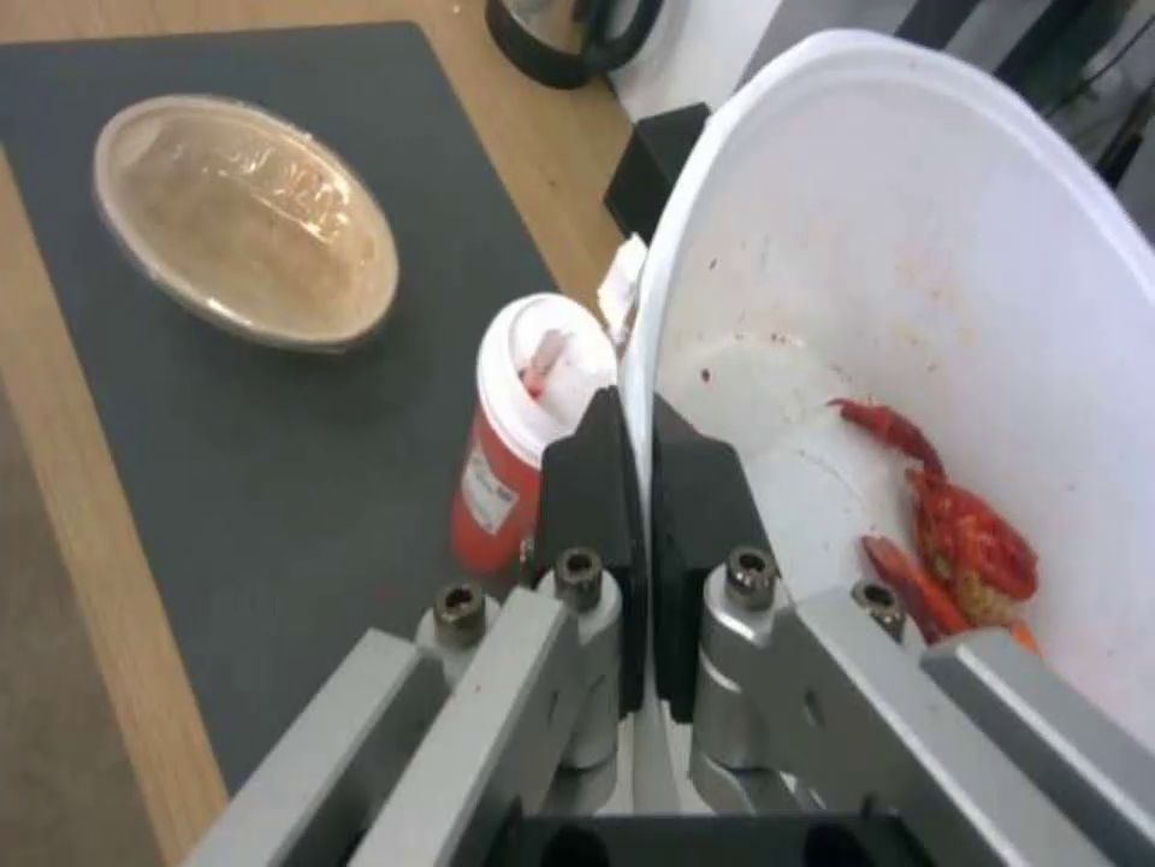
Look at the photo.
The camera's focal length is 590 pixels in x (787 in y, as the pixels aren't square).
the beige bowl breadth (centimeters): 15.1
depth of the beige bowl (centimeters): 46.8
